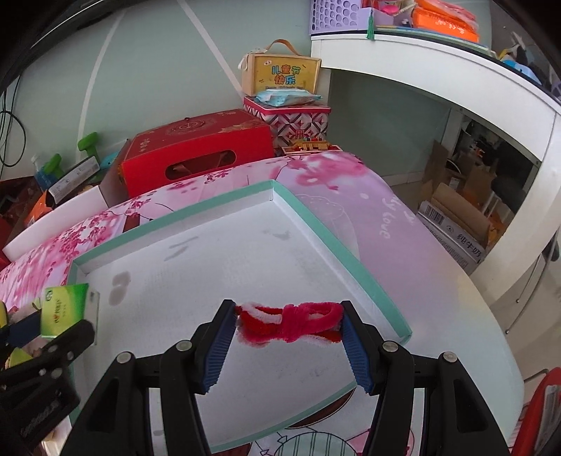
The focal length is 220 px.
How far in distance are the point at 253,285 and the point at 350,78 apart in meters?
0.86

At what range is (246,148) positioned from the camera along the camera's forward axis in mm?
421

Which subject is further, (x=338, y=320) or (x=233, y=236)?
(x=233, y=236)

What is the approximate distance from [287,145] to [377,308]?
487 mm

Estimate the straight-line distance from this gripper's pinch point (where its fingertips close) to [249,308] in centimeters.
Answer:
2.8

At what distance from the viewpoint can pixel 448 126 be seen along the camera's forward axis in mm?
1004

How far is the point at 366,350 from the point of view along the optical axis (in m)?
0.07

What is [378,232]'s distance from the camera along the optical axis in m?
0.24

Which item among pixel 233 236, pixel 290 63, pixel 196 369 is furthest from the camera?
pixel 290 63

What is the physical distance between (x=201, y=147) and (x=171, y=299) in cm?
32.6

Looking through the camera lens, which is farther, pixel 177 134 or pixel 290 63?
pixel 290 63

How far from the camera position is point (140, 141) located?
1.281 ft

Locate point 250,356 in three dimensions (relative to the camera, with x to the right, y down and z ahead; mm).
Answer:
(-26, 84, 149)

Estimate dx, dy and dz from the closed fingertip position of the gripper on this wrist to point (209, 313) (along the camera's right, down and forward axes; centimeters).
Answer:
(-6.5, 2.0, 4.4)

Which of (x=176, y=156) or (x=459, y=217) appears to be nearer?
(x=176, y=156)

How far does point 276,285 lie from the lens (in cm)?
19.3

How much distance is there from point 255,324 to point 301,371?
0.07 m

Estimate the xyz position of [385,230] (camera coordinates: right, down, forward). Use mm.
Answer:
(127, -21, 247)

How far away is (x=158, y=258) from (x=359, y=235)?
23.1cm

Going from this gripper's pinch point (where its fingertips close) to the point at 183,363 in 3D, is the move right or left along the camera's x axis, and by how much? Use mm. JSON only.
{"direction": "left", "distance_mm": 38}

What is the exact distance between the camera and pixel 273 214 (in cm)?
25.8

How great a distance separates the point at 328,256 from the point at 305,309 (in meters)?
0.11

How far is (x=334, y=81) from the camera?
612 millimetres

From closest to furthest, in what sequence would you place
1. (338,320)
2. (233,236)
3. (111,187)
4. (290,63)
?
(338,320) → (233,236) → (111,187) → (290,63)

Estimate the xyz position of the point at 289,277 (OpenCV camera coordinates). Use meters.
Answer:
(0.005, 0.028, 0.199)

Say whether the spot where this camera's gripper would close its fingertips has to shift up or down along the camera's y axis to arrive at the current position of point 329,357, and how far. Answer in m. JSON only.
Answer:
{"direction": "down", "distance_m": 0.048}

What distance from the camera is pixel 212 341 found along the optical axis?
7.9 cm
